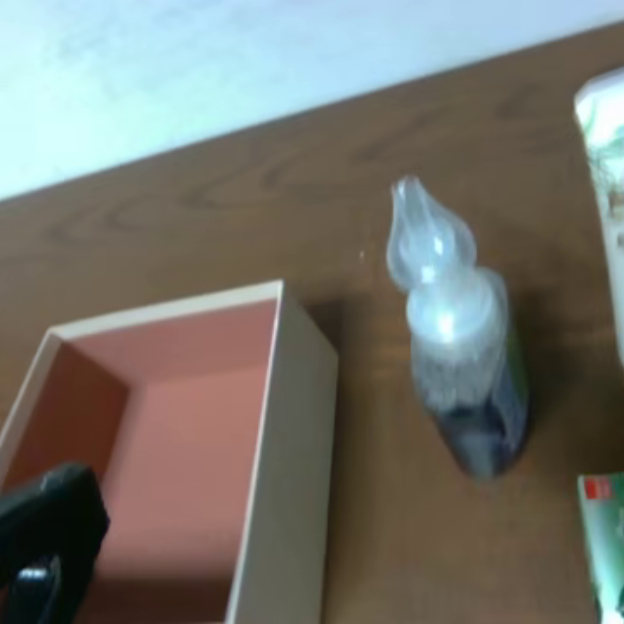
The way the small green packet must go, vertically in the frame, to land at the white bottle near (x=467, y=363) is up.
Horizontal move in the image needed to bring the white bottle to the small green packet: right.
